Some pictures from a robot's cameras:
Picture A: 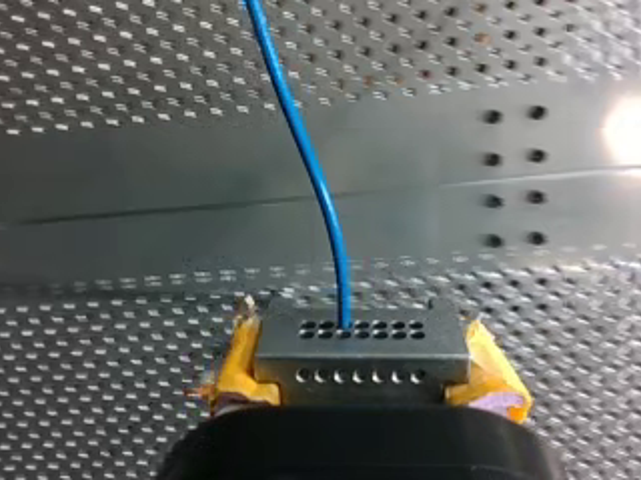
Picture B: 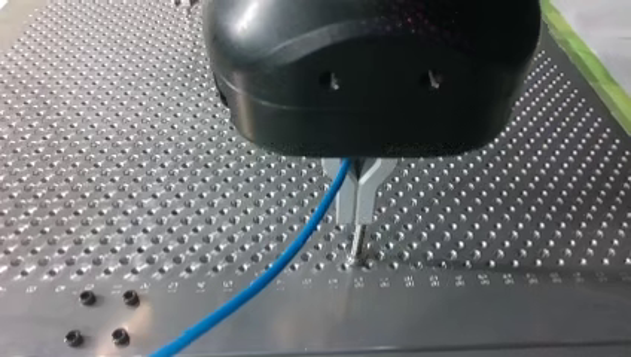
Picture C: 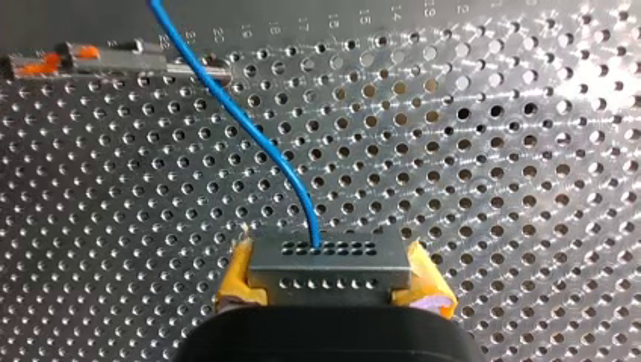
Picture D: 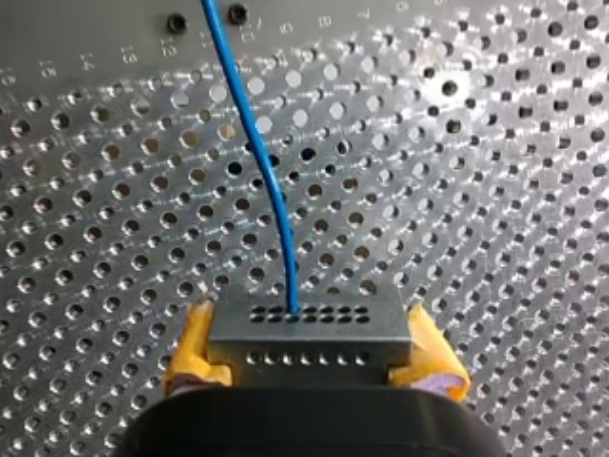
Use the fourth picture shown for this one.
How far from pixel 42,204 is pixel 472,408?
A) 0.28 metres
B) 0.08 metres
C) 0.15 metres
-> A
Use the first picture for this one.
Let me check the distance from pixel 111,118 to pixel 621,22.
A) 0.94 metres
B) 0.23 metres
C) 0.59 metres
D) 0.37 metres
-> D
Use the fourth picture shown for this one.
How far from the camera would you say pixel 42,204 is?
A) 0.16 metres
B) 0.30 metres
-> B
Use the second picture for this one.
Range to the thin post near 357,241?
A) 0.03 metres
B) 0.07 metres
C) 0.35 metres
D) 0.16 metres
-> C
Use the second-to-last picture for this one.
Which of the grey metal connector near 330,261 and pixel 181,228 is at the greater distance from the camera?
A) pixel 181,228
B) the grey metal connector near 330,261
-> A
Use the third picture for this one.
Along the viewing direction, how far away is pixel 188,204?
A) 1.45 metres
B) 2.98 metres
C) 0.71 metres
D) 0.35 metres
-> D
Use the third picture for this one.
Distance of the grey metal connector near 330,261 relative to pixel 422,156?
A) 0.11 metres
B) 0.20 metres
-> B
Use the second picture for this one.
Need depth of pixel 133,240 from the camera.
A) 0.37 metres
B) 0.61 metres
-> A
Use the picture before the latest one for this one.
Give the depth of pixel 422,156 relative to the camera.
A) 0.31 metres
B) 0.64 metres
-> A
